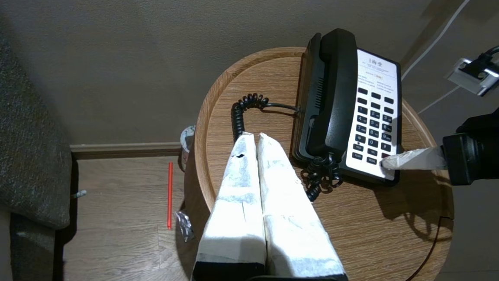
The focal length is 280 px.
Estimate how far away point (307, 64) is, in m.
0.426
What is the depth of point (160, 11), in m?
0.475
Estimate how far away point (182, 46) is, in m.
0.556
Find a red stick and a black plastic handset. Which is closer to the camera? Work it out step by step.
Red stick: at (169, 191), depth ≈ 96.9 cm
Black plastic handset: at (329, 132), depth ≈ 33.9 cm
Comparison: 33.9 < 96.9
Closer to the camera: black plastic handset
